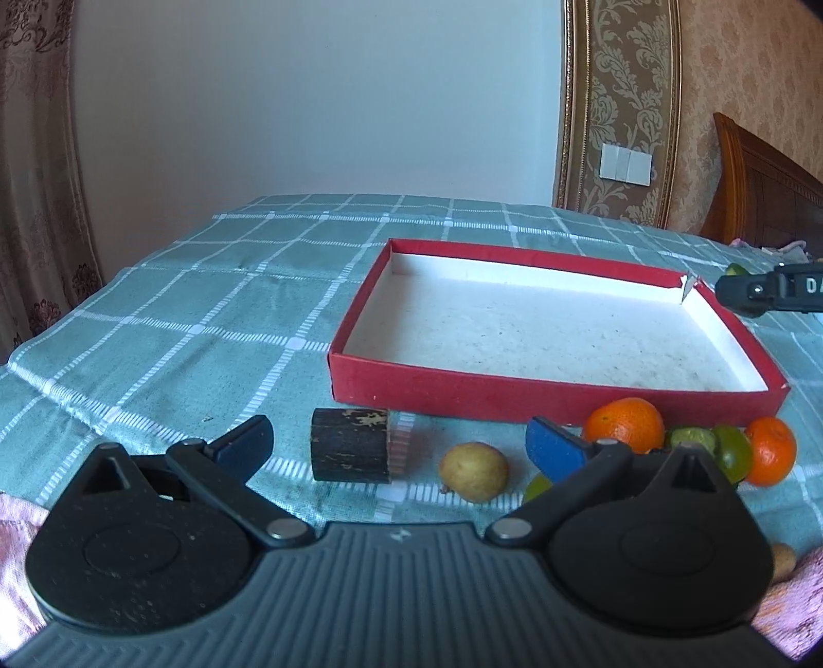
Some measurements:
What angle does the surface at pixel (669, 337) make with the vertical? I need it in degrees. 88°
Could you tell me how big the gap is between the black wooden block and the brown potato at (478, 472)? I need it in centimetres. 2 cm
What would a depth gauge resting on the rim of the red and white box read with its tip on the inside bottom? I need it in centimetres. 3 cm
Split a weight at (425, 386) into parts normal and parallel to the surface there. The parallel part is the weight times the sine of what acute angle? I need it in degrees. 83°
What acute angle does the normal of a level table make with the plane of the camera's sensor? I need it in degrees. 33°
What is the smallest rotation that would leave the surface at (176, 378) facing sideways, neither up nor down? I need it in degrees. 90°
